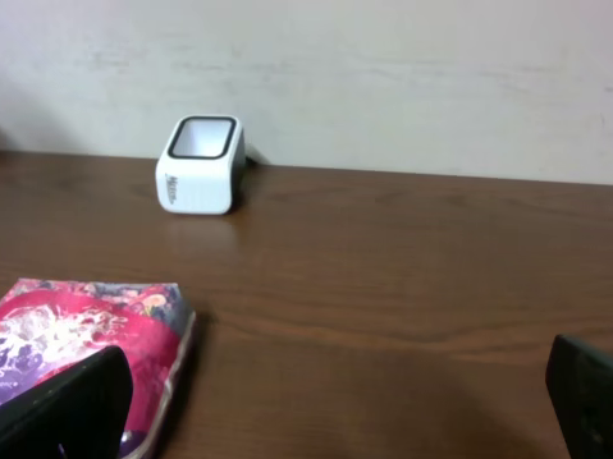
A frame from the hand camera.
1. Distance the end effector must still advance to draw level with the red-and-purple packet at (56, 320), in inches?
~5.3 in
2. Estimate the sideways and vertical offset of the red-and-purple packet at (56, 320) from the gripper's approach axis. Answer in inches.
6.7 in left and 3.4 in down
